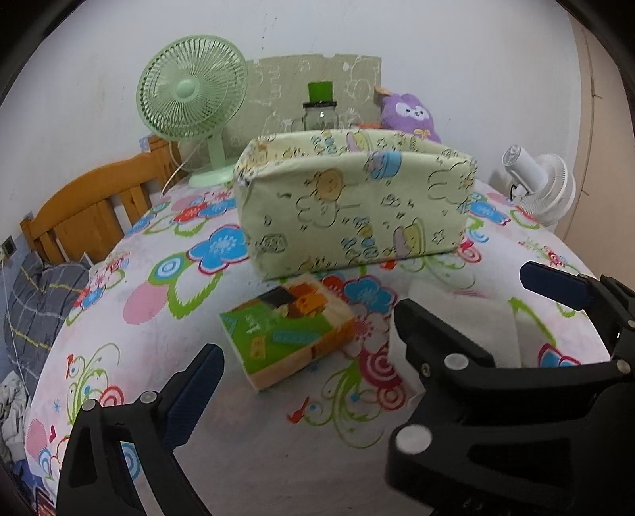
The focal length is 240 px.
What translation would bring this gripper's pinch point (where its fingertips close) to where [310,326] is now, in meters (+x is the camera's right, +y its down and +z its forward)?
(-0.005, -0.007, 0.004)

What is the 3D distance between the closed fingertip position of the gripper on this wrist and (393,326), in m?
0.045

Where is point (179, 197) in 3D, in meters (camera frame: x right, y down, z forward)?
(-0.283, -0.162, 0.413)

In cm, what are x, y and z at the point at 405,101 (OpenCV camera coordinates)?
(21.8, -45.2, 47.8)

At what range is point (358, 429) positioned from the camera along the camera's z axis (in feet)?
0.362

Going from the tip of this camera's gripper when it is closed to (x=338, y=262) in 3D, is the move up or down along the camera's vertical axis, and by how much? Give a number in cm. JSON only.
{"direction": "up", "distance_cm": 4.7}

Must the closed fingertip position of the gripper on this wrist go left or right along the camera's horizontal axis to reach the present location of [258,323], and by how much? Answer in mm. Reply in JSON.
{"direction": "left", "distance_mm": 35}

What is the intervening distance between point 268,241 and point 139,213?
67.6cm

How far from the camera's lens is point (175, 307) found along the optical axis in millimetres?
185

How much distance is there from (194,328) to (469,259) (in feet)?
0.847

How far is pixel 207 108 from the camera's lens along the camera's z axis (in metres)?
0.314

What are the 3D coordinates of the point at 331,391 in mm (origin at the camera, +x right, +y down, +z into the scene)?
(7, 65, 129)

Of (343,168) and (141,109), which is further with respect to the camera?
(141,109)

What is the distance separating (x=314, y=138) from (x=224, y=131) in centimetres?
41.8

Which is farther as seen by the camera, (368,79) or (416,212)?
(368,79)

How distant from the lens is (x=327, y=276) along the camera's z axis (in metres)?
0.204

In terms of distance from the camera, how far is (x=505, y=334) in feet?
0.391

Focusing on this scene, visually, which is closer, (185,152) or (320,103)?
(320,103)

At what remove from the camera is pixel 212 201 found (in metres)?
0.370

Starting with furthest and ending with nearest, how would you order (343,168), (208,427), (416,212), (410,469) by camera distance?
1. (416,212)
2. (343,168)
3. (208,427)
4. (410,469)

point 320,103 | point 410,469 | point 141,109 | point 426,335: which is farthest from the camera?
point 320,103

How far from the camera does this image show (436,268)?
206 mm

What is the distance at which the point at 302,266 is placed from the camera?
0.642 feet

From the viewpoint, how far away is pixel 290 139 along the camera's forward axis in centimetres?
25.4

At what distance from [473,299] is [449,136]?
693mm

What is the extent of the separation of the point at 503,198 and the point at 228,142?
653mm

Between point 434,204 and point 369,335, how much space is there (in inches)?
4.63
